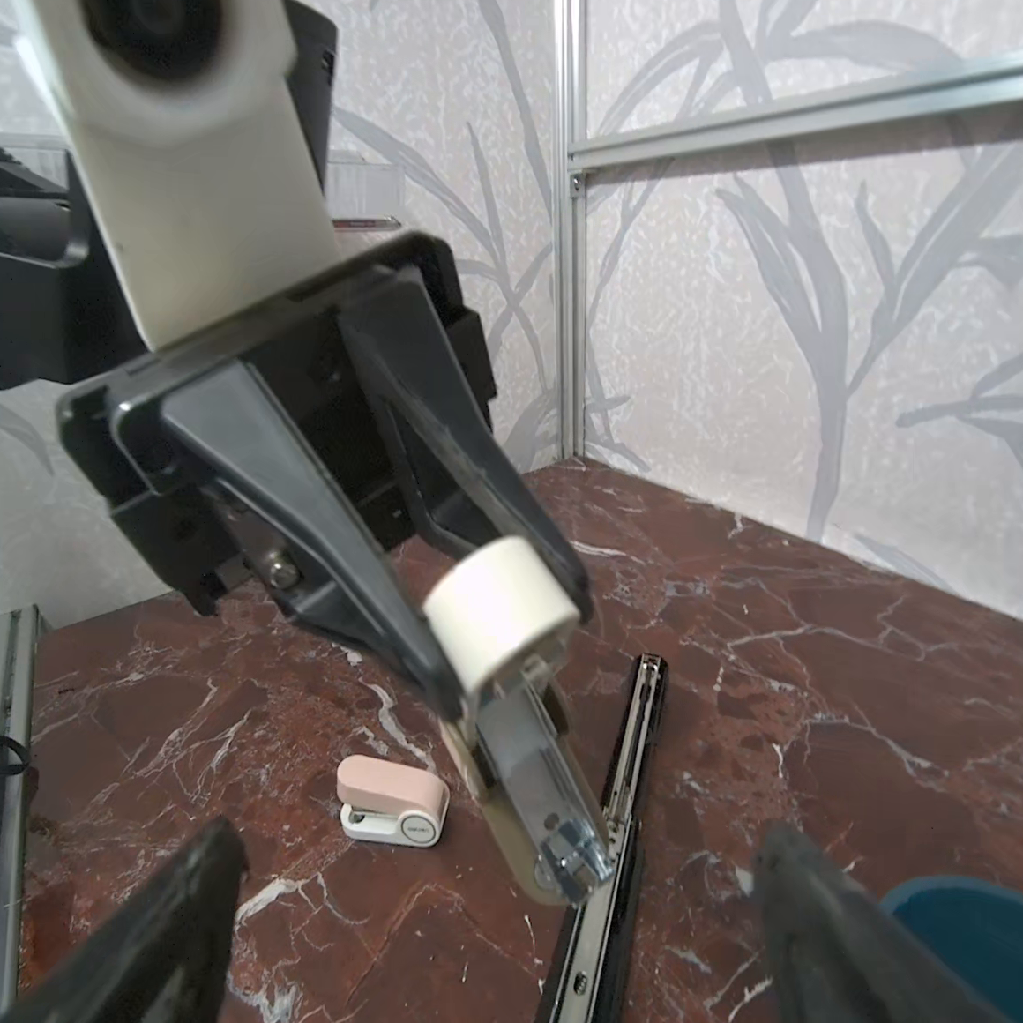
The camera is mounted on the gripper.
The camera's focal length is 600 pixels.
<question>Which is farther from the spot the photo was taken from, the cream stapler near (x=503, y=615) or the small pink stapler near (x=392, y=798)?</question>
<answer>The small pink stapler</answer>
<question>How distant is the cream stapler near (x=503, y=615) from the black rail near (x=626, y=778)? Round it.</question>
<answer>12 inches</answer>
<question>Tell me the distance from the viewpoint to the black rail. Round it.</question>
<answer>14 inches</answer>
